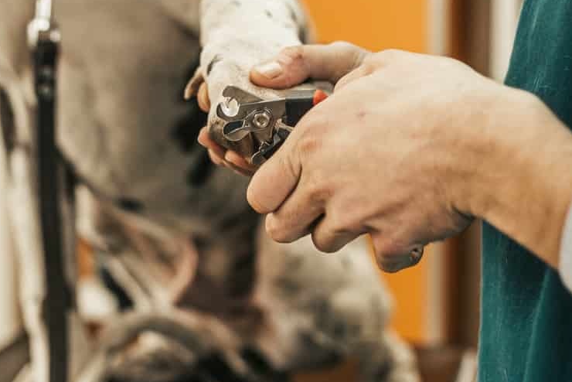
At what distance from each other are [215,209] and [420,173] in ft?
2.34

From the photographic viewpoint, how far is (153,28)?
982 mm

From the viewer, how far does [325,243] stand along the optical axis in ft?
1.84

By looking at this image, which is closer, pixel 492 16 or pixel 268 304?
pixel 268 304

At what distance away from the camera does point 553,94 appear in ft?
1.89

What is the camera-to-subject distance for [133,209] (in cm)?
117

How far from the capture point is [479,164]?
0.48 metres

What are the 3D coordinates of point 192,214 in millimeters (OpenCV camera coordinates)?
(-116, 28, 1188)

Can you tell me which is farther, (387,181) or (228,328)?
(228,328)

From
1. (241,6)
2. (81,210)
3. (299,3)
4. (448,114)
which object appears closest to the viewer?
(448,114)

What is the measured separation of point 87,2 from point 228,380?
678 millimetres

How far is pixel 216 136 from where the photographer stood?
626mm

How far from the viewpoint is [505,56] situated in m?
2.30

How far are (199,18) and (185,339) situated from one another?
0.55 metres

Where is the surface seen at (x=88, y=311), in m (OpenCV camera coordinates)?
(-0.38, 0.23, 1.89)

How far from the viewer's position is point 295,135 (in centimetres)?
56

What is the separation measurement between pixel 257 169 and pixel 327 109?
0.28 feet

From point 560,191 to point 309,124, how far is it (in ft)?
0.51

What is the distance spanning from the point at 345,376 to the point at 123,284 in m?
0.37

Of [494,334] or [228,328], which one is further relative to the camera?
[228,328]

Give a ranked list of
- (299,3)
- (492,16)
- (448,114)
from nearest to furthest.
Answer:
(448,114) → (299,3) → (492,16)

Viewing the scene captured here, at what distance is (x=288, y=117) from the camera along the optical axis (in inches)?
23.6

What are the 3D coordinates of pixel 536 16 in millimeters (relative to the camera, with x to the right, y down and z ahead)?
(163, -114, 625)
